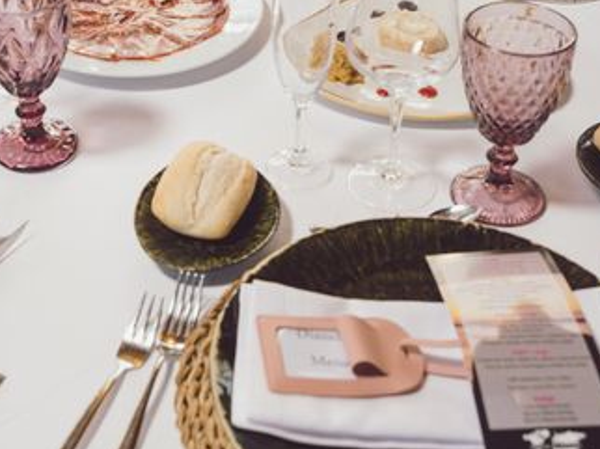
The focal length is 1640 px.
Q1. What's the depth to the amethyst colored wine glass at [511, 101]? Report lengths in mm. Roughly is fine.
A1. 1087 millimetres

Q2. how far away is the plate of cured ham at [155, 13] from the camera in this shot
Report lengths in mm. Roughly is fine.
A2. 1327 millimetres

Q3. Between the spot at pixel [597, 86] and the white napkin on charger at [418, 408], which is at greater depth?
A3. the spot at pixel [597, 86]

